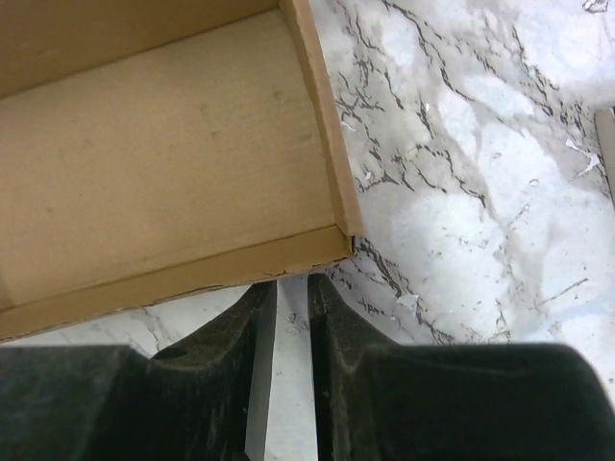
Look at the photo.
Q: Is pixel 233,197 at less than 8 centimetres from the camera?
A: nope
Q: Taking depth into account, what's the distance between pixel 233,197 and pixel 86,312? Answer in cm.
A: 7.5
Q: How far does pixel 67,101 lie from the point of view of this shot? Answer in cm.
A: 15.6
